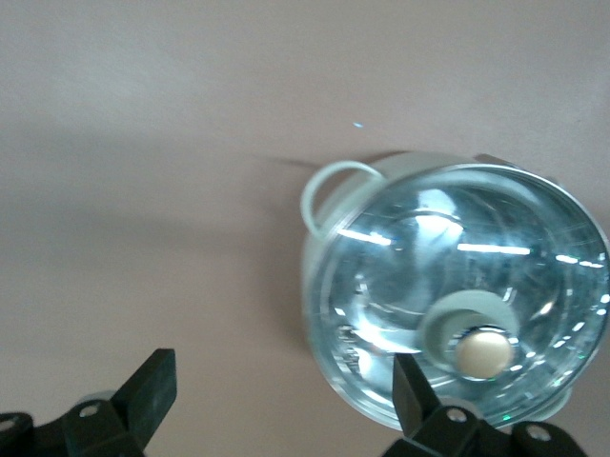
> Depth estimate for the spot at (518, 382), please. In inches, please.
13 inches
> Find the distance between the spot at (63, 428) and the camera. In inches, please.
4 inches
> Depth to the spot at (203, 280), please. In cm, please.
44 centimeters
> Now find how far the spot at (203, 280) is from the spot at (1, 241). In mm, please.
239 millimeters
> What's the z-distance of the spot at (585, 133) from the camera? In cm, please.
39 centimeters
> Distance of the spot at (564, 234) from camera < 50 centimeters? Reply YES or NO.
YES
